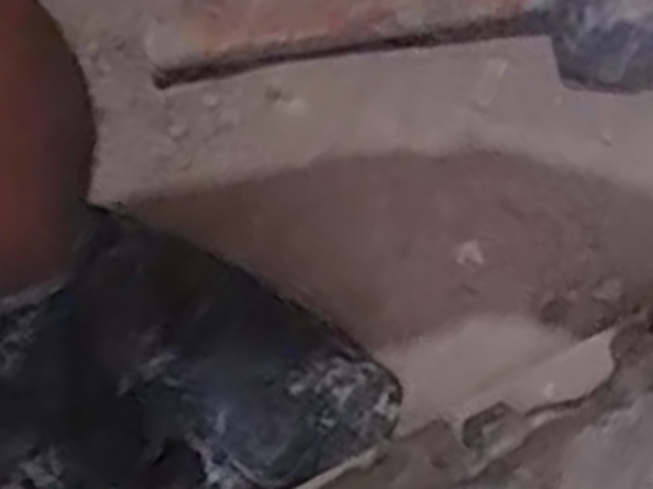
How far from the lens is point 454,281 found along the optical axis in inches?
25.94

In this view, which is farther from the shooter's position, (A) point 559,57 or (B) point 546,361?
(A) point 559,57

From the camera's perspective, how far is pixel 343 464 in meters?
0.61

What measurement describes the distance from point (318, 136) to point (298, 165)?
0.02m

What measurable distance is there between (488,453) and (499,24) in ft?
0.79

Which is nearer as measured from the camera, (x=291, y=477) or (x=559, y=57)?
(x=291, y=477)

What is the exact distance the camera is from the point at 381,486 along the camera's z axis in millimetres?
594

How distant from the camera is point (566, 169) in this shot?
681 millimetres

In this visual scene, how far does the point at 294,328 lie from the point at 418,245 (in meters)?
0.08

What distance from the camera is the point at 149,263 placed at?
67.6cm

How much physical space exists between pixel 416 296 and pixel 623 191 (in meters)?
0.12

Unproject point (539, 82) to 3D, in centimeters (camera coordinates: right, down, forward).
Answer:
(11.9, -9.1, 70.6)

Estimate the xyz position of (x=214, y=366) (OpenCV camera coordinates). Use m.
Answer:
(-0.054, 0.060, 0.639)

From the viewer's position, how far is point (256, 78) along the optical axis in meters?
0.73

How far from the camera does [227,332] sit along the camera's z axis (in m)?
0.65

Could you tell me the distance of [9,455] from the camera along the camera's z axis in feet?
2.05

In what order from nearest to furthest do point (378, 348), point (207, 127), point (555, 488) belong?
point (555, 488) → point (378, 348) → point (207, 127)

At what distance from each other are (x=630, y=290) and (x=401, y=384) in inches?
5.01

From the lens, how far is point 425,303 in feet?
2.16

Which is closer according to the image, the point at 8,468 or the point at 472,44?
the point at 8,468

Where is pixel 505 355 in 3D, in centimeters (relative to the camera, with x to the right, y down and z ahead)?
(8.8, 5.5, 63.1)

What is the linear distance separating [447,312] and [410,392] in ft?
0.15

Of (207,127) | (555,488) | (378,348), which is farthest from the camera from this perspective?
(207,127)
